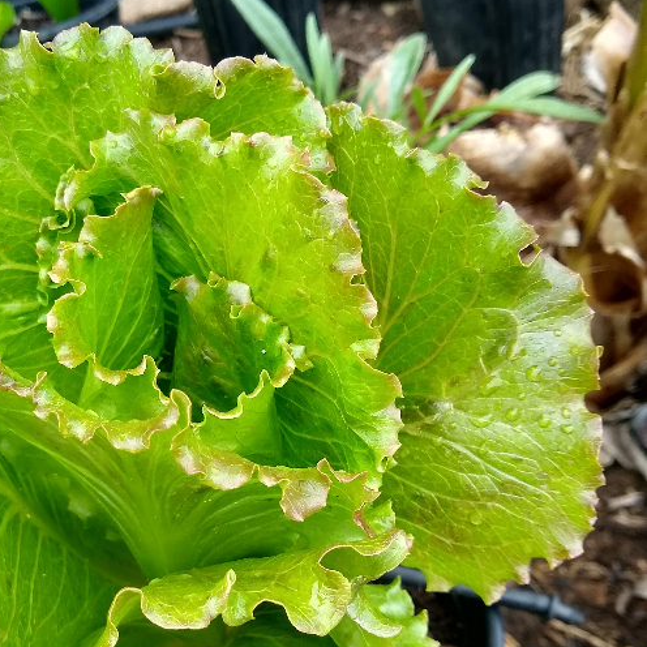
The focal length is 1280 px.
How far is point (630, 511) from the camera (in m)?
0.732
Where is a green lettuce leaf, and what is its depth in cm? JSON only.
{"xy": [471, 363], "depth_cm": 46.5}
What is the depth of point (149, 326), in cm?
46.3
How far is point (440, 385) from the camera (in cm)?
47.2
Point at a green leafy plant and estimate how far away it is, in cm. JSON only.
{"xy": [399, 77], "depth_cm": 76.1}
